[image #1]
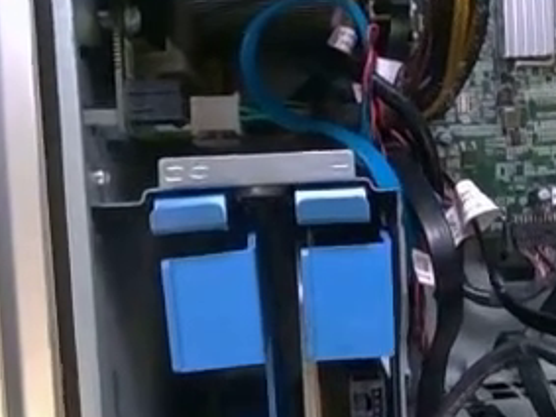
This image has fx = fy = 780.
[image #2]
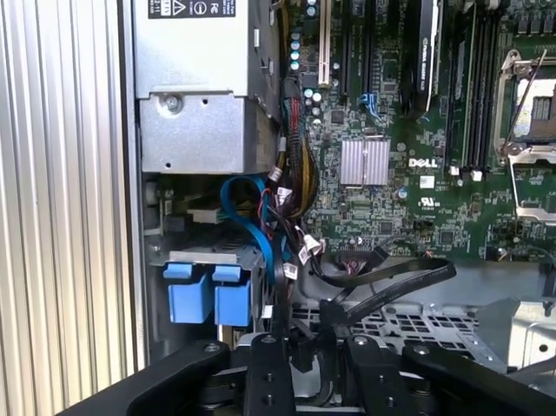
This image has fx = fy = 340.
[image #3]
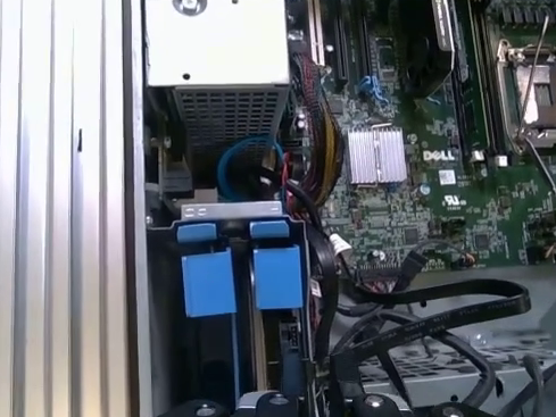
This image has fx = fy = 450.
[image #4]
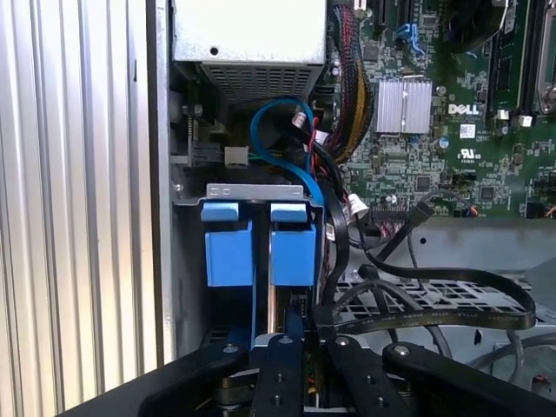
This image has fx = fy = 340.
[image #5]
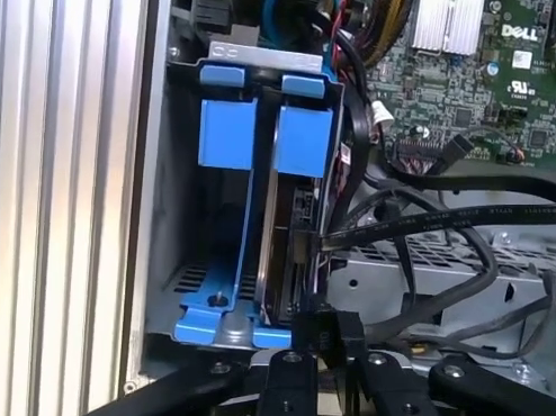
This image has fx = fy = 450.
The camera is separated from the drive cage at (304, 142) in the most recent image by 6.8 inches.
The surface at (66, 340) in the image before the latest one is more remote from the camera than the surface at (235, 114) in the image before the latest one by 3.5 inches.
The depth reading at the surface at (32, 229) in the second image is 15.6 inches.
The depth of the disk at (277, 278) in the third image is 7.5 inches.
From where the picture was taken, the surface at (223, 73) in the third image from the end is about 7.8 inches away.
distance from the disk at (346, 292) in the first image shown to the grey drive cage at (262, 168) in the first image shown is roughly 1.3 inches
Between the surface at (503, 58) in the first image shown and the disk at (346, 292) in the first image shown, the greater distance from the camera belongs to the surface at (503, 58) in the first image shown.
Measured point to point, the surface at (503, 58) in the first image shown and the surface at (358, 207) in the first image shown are 6.5 inches apart.
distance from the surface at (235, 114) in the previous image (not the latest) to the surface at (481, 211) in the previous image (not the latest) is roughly 8.9 inches
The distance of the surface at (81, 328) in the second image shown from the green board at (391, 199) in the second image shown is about 15.0 inches.
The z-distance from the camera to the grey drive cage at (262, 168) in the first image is 6.8 inches.
